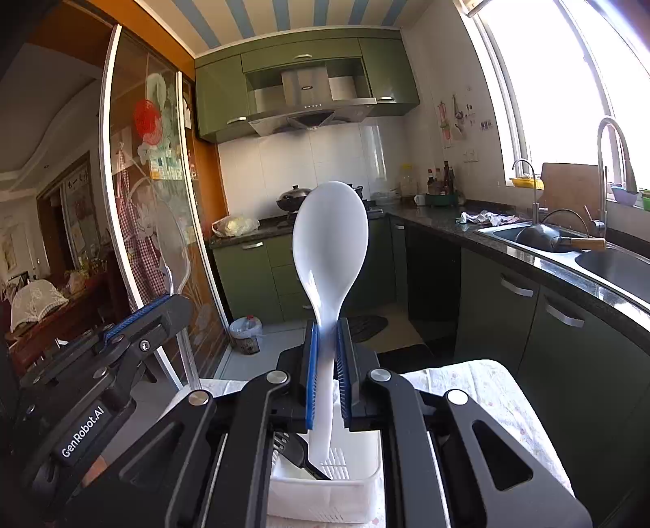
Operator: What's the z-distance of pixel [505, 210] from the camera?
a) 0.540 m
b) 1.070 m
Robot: b
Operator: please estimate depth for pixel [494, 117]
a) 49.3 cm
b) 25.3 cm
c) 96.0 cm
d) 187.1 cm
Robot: c
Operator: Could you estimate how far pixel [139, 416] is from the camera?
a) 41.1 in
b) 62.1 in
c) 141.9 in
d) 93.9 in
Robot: a
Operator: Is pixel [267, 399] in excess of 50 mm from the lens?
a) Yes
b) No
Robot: a
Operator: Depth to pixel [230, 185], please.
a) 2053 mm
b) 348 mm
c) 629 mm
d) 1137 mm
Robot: a
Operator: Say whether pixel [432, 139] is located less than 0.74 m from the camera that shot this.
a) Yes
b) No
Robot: b
